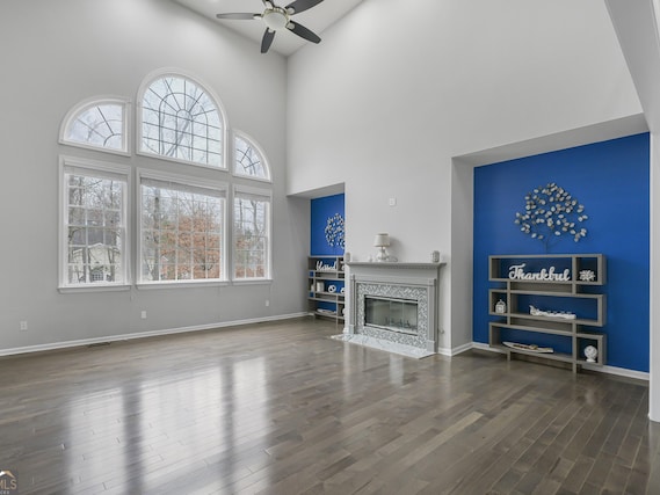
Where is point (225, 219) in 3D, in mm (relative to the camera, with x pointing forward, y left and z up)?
(6746, 1955, 519)

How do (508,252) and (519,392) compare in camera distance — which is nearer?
(519,392)

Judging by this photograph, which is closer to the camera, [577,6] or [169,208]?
[577,6]

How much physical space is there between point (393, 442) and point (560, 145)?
3968 millimetres

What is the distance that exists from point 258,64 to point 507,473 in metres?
7.61

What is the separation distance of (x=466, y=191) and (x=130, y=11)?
596 centimetres

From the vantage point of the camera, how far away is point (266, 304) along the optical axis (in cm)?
732

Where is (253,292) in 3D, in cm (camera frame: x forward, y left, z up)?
(712, 151, -89)

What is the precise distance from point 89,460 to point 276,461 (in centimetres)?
118

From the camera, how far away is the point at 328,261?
780 centimetres

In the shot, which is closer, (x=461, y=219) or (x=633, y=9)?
(x=633, y=9)

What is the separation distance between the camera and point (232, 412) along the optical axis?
9.86 feet

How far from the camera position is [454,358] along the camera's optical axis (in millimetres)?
4812

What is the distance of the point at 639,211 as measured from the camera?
13.3ft

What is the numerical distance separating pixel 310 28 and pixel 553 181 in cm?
511

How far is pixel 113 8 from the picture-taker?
5.53 metres

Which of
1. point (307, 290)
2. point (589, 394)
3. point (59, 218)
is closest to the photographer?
point (589, 394)

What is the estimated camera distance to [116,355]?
468 cm

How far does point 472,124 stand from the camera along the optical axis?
4.81 meters

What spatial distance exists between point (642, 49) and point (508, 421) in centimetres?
260

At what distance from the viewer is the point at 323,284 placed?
25.4 ft

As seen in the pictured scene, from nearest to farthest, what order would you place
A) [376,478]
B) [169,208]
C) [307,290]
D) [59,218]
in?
[376,478], [59,218], [169,208], [307,290]

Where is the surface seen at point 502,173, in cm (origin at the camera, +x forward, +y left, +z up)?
(512, -236, 102)
